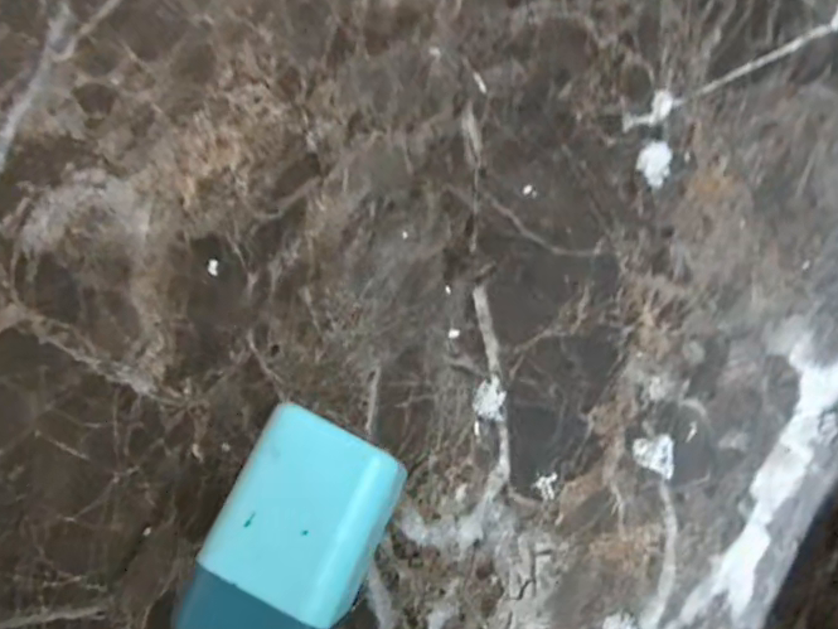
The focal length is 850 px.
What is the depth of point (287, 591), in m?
0.152
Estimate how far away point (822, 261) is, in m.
0.195
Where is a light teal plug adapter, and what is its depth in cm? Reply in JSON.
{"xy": [284, 557], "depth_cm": 15.2}
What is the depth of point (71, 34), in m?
0.202
